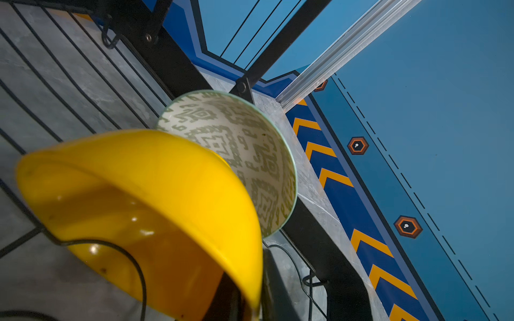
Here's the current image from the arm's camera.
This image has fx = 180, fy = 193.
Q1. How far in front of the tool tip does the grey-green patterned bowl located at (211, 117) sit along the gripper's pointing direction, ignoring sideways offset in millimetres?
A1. 79 millimetres

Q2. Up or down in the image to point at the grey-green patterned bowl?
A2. Up

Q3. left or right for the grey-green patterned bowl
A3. Left

